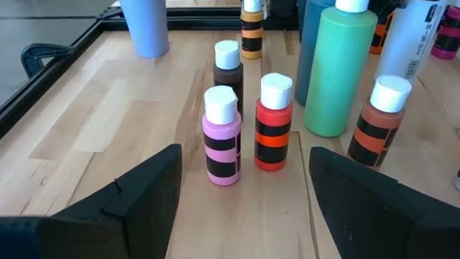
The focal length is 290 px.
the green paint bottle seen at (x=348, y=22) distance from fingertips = 7.9 inches.
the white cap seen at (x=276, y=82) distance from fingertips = 5.9 inches.
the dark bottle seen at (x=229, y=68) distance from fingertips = 8.2 inches.
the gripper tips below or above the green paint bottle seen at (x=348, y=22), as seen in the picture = Below.
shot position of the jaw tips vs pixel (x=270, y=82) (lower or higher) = Lower.
